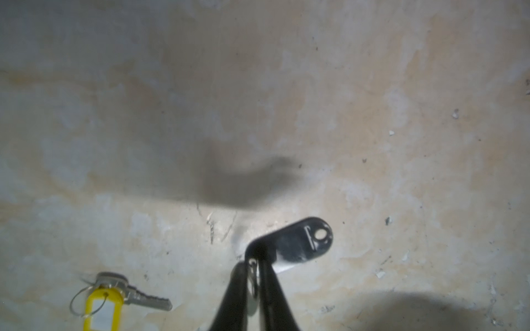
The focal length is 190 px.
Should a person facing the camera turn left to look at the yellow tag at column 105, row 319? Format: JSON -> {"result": "no"}
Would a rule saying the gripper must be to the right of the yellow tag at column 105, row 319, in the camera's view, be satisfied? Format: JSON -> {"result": "yes"}
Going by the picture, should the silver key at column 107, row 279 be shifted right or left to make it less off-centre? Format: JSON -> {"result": "right"}
